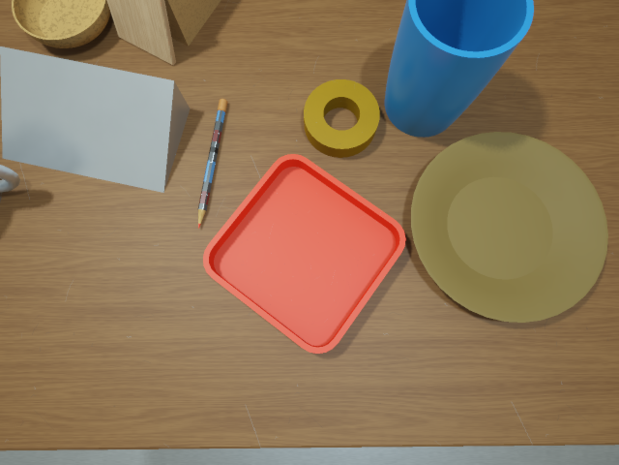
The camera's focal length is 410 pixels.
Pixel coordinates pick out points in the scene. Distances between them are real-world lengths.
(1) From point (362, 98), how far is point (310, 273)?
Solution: roughly 16cm
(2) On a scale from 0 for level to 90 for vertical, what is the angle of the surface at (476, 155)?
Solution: roughly 27 degrees
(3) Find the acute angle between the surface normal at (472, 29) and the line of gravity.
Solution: roughly 88 degrees
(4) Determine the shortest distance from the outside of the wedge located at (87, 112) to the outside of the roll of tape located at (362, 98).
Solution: roughly 11cm
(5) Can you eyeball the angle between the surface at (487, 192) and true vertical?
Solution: roughly 90 degrees
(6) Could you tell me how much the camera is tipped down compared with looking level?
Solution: roughly 78 degrees
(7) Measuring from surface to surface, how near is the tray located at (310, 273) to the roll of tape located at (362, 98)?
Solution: roughly 2cm
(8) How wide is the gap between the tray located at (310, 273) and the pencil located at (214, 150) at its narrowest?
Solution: roughly 2cm
